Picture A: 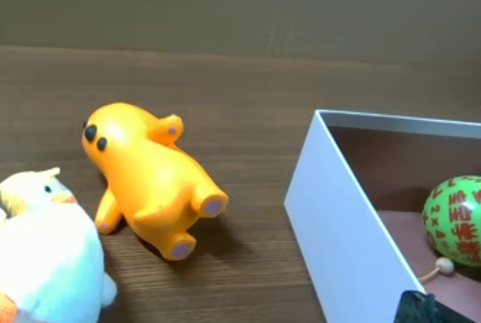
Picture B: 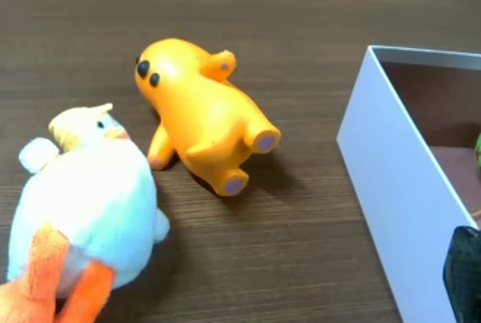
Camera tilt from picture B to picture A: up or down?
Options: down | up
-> up
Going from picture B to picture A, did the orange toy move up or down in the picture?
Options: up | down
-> down
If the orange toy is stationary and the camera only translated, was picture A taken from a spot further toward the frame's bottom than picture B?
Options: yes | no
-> no
